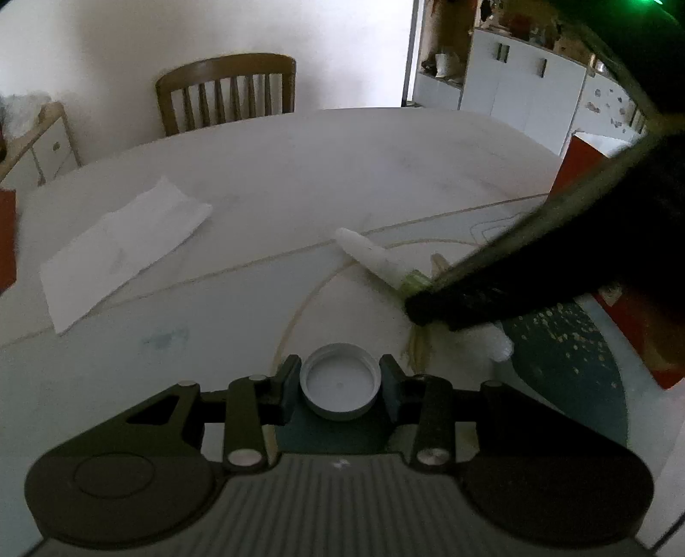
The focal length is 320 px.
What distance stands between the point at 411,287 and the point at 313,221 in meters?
0.108

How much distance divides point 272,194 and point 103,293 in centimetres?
17.2

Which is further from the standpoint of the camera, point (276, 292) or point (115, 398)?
point (276, 292)

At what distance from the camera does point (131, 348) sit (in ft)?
0.554

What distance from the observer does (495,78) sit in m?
1.844

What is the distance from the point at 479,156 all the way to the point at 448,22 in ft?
9.453

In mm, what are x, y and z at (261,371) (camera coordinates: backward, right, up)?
(-169, -44, -51)

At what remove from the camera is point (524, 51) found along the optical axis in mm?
1510

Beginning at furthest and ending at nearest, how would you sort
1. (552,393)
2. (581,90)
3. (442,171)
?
(581,90) → (442,171) → (552,393)

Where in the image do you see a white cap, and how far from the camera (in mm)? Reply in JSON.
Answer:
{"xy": [340, 393], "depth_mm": 145}

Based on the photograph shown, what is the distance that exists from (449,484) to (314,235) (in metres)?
0.216

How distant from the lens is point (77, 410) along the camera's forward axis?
133 mm

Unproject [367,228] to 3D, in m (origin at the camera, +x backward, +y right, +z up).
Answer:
(-0.258, 0.020, 0.041)

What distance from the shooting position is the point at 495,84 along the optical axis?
187.2 centimetres

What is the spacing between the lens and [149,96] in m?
0.787

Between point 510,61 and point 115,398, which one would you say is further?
point 510,61

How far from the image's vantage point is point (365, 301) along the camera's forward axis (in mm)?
207

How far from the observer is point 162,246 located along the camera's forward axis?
9.10 inches
